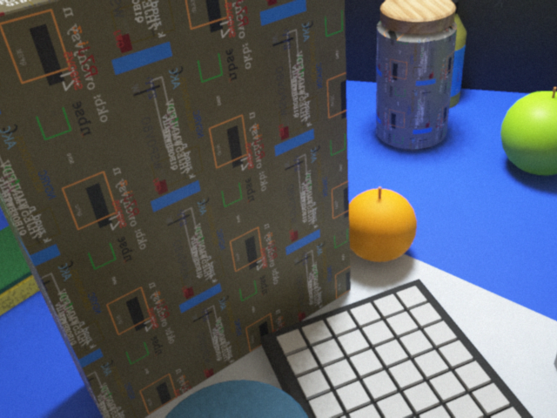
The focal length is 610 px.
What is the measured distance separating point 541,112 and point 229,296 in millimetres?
330

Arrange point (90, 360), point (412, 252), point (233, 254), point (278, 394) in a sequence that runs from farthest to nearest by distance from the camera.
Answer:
point (412, 252), point (233, 254), point (90, 360), point (278, 394)

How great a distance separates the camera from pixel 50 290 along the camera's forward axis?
0.32 metres

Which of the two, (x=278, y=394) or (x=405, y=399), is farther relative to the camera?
(x=405, y=399)

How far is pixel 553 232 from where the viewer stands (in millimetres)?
511

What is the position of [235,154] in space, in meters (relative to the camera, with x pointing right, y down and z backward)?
(-0.024, -0.030, -0.343)

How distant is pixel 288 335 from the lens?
1.397 feet

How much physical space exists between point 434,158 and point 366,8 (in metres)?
0.21

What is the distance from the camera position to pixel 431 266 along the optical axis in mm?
489

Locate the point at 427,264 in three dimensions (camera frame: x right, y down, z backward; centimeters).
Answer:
(12.2, 4.5, -49.5)

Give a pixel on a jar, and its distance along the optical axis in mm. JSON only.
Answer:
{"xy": [414, 71], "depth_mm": 565}

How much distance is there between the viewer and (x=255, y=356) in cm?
43.6

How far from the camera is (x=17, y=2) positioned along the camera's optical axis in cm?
25.1

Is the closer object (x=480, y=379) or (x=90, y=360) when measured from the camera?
(x=90, y=360)

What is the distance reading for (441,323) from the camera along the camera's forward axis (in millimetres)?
421

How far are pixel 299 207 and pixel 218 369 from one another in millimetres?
129

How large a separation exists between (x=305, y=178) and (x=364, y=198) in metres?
0.11

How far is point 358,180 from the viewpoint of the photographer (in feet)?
1.95
